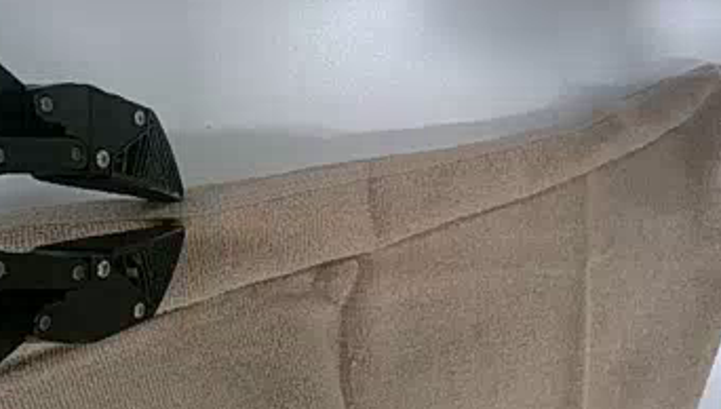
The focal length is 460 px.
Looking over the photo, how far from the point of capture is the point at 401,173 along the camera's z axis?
0.27 m

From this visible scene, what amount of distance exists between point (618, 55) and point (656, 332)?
0.22 meters

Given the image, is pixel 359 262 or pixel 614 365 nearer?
pixel 359 262

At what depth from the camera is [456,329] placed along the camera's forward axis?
0.29 metres

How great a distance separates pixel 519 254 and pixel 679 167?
17.4 cm

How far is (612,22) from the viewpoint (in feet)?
1.13

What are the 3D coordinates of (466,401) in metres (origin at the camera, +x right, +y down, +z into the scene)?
(0.068, 0.127, 0.295)

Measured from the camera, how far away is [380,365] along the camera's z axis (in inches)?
10.52

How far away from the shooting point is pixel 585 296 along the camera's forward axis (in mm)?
337

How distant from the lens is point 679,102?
36.3cm

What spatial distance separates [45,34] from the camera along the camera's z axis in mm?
194

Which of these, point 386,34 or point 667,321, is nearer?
point 386,34

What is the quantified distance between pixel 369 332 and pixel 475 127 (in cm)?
14.4

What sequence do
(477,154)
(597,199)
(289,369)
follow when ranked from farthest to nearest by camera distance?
1. (597,199)
2. (477,154)
3. (289,369)

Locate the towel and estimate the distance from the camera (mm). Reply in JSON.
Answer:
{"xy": [473, 317], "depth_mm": 296}

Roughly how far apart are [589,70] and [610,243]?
12.7 cm

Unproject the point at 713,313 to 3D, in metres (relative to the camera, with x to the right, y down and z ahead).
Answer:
(0.297, 0.092, 0.397)

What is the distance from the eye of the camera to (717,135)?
0.39 metres
